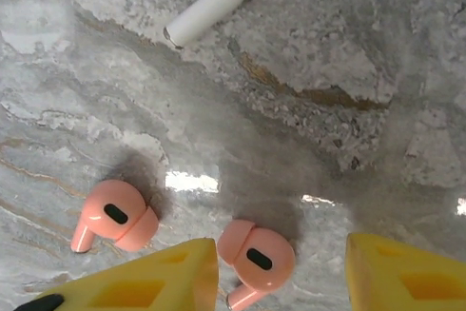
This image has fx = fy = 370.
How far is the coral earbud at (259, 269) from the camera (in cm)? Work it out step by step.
Physical span ≈ 2.0 cm
Edges: (250, 222), (264, 295)
Span in pixels = √((264 - 250)² + (295 - 222)²) = 74 px
Depth = focal length × physical span / span in pixels = 370 × 2.0 / 74 = 10.0 cm
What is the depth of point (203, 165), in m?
0.10
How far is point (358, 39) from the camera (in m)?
0.08
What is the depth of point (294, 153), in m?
0.10
